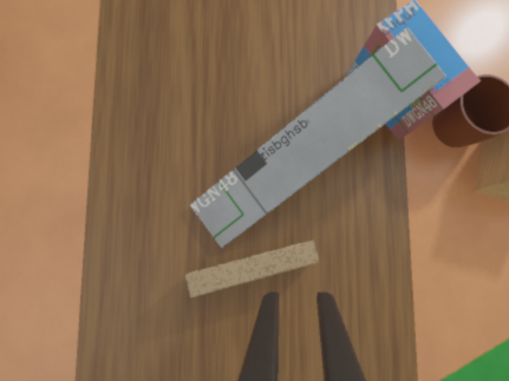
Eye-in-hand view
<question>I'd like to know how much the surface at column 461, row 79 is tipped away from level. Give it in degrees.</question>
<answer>0</answer>
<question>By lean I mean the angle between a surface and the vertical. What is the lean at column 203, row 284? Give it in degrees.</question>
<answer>90</answer>
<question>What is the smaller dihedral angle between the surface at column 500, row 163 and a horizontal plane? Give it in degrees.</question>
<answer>90</answer>
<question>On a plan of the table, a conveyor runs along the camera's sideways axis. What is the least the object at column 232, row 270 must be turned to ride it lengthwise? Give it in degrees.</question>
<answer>14</answer>
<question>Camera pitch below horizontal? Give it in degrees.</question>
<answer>81</answer>
